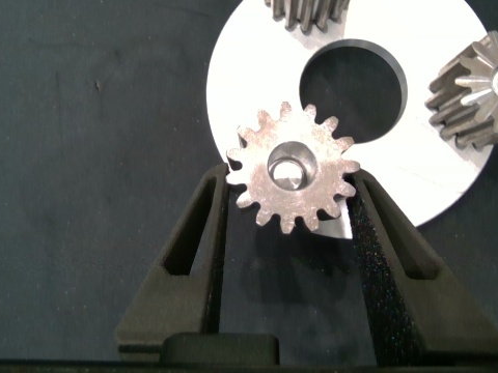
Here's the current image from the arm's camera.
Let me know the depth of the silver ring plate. 17 cm
